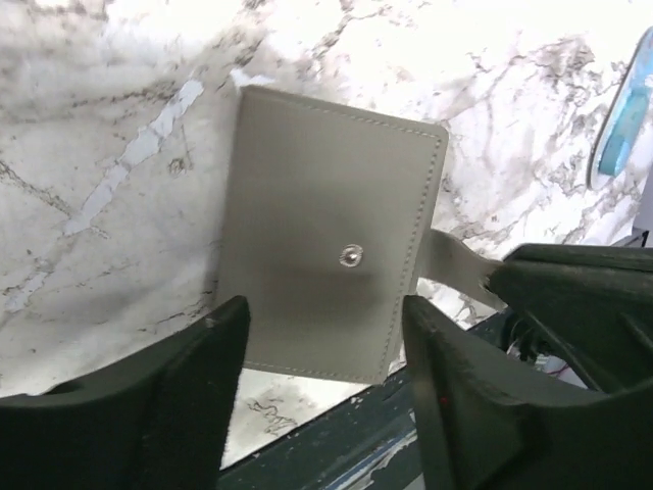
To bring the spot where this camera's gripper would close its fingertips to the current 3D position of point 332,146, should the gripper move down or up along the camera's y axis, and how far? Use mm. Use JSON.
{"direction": "up", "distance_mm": 56}

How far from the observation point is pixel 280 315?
0.178 m

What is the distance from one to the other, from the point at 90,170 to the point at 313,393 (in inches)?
6.29

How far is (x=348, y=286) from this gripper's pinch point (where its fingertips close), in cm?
2.8

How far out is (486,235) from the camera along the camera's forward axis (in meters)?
0.316

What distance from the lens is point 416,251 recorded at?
17.3 centimetres

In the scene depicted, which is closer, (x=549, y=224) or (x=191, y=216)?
(x=191, y=216)

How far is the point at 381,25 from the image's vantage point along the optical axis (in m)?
0.192

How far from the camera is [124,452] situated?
0.065m

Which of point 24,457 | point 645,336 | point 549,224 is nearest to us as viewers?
point 24,457

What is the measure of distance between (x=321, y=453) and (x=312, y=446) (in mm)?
13

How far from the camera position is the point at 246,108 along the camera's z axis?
155mm

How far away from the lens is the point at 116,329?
15.6cm

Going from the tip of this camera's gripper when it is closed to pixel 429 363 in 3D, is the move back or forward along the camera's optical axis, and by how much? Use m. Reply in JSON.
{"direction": "back", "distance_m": 0.043}

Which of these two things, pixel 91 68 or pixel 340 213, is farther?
pixel 340 213

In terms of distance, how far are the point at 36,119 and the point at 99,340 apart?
0.240 feet

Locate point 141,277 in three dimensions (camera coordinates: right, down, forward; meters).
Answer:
(-0.064, 0.011, 0.156)

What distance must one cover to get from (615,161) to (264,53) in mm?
391

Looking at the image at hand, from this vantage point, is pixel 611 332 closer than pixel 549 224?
Yes

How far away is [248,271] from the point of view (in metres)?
0.171

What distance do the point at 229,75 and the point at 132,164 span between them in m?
0.045

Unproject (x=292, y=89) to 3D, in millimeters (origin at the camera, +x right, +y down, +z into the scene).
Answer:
(-13, -60, 173)

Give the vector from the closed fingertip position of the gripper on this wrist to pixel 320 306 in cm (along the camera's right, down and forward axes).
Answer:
(-0.2, 0.4, 2.9)

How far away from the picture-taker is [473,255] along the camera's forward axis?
0.500 feet

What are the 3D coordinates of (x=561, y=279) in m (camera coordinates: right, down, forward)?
(0.069, 0.010, 0.126)

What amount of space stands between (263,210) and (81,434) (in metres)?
0.116

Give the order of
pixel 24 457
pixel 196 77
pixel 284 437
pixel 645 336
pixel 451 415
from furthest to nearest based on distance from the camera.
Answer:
pixel 284 437 → pixel 196 77 → pixel 645 336 → pixel 451 415 → pixel 24 457
